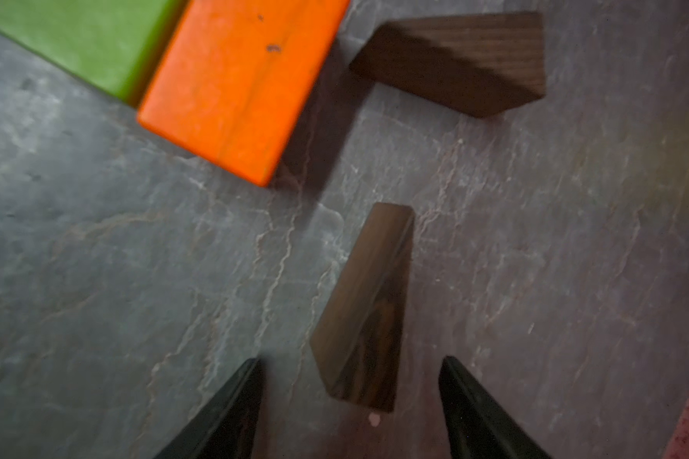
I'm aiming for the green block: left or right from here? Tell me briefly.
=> Should be left.
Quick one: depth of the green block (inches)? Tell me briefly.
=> About 2.1 in.
